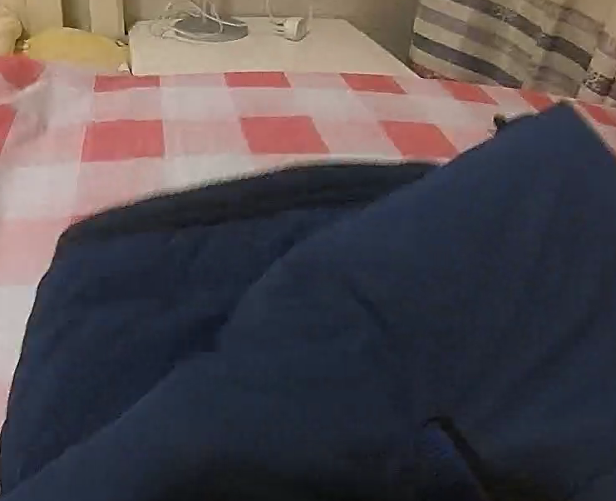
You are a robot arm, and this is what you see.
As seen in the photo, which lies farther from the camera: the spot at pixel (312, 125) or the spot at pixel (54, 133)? the spot at pixel (312, 125)
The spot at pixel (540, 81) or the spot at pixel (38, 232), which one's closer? the spot at pixel (38, 232)
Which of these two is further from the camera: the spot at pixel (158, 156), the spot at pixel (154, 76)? the spot at pixel (154, 76)
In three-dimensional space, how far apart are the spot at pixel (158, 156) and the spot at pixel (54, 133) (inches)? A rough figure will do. ~3 inches
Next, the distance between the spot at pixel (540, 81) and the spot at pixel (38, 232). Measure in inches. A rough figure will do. ~31 inches
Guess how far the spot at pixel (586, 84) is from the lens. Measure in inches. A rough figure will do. ~24 inches
